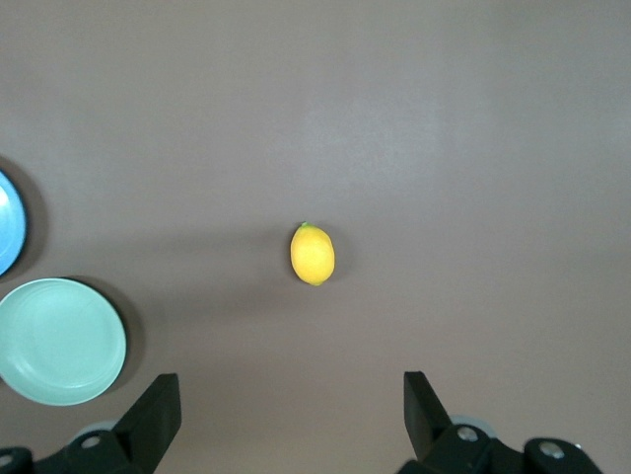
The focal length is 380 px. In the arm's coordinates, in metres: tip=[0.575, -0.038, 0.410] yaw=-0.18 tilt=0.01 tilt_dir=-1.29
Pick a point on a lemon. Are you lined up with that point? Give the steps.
Lemon: pixel (312, 247)
Going straight down, the gripper lands at: (306, 249)
Gap right in the picture: about 0.008 m
Gap up in the picture: about 0.002 m
Picture right, in the arm's axes = (cos(yaw), sin(yaw)) = (cos(-0.18), sin(-0.18)) = (0.984, -0.179)
Picture up, in the arm's axes = (-sin(yaw), cos(yaw)) = (0.179, 0.984)
Move = gap right * picture right + gap up * picture up = 0.008 * (0.984, -0.179) + 0.002 * (0.179, 0.984) = (0.008, 0.001) m
Goal = tip + move = (0.575, -0.038) + (0.008, 0.001) = (0.583, -0.037) m
Length of the move = sqrt(0.008^2 + 0.001^2) = 0.008 m
Lined up (within 0.02 m)? 0.008 < 0.02, so yes
